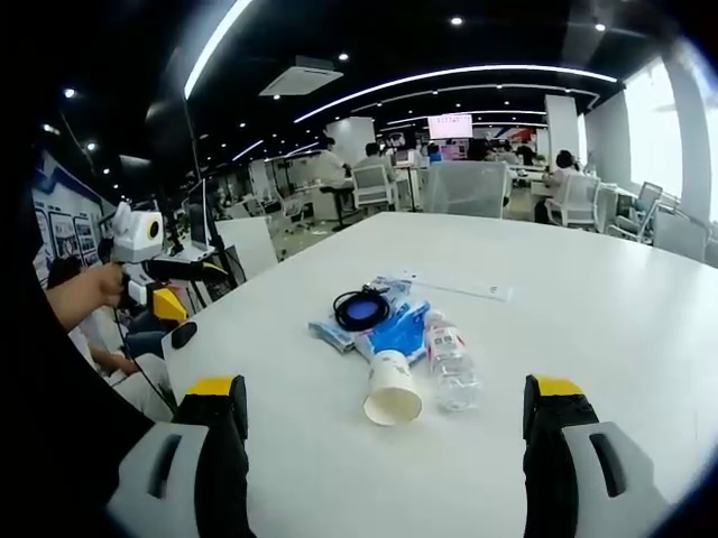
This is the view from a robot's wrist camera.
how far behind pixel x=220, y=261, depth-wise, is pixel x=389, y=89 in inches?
approximately 119.8 inches
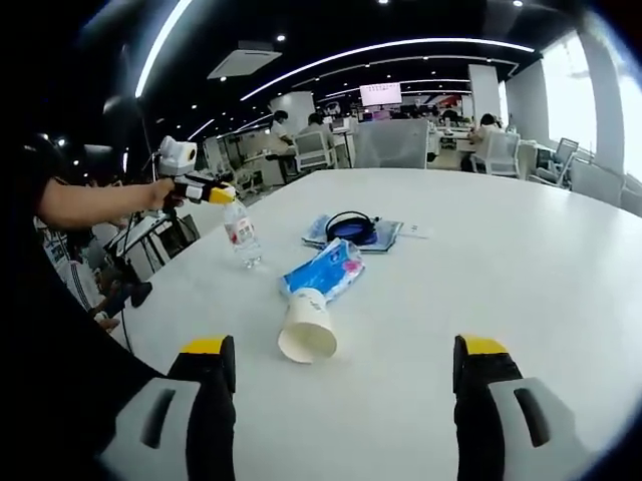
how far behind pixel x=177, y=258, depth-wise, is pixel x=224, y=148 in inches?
approximately 161.4 inches
